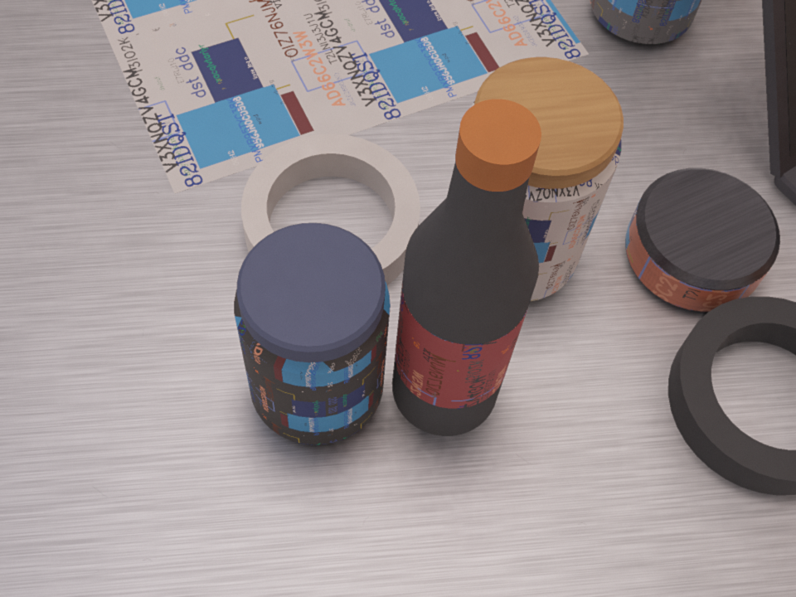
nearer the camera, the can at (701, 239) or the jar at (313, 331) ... The jar.
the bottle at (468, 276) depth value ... 419 mm.
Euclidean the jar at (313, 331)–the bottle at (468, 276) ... 79 mm.
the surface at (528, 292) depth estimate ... 441 mm.
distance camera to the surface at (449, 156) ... 648 mm.
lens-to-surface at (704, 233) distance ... 587 mm.
